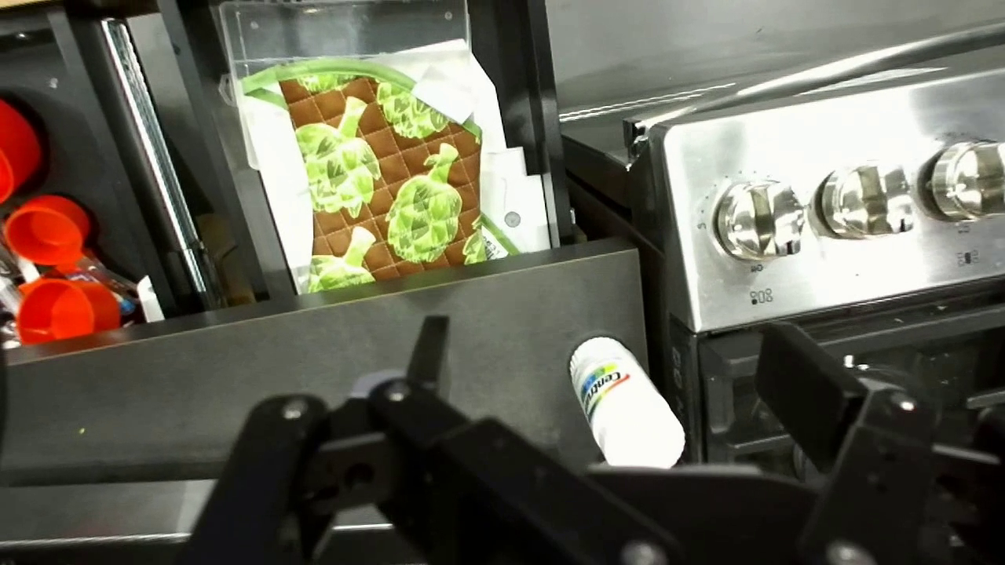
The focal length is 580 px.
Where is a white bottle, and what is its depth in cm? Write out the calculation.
Location: (628, 404)
Endpoints: (588, 424), (656, 390)
Size in pixels = sqrt((656 - 588)^2 + (424 - 390)^2) = 76 px
Actual size: about 4.9 cm
Distance = focal length * actual size / size in pixels = 580 * 4.9 / 76 = 37.4 cm
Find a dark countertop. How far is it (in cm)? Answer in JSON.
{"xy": [510, 338], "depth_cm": 43.8}
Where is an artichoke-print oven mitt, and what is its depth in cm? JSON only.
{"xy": [385, 180], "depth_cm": 46.1}
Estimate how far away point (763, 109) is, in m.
0.356
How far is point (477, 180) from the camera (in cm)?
47.3
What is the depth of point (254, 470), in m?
0.091
